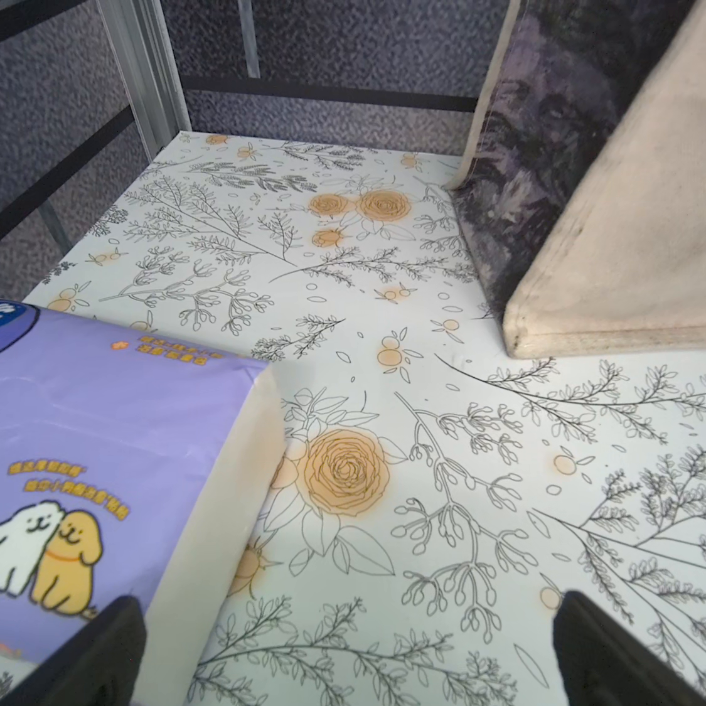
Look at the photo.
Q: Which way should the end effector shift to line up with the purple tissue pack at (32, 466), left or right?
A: Easy: left.
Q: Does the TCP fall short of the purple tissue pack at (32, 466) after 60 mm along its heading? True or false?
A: false
